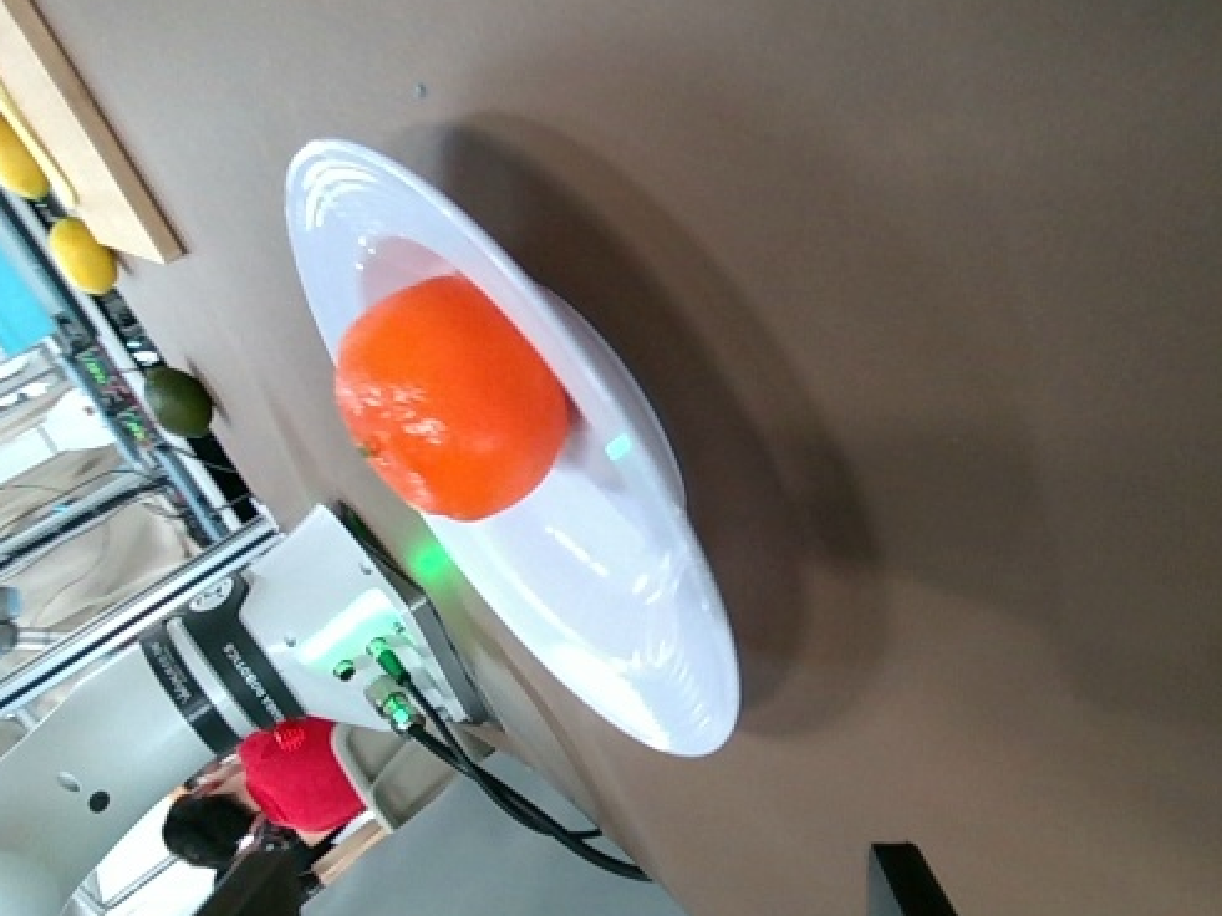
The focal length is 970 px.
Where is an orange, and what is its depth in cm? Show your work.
Position in the image: (451, 397)
Edge pixels: (373, 305), (524, 494)
Size in the image = √((524 − 373)² + (494 − 305)²) = 242 px
Actual size ≈ 7.1 cm
Distance = focal length × actual size ÷ size in the image = 970 × 7.1 ÷ 242 = 28.5 cm
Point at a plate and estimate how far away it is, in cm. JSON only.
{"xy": [650, 635], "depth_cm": 31.3}
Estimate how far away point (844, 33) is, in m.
0.156
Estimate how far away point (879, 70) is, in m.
0.155
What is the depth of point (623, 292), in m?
0.253
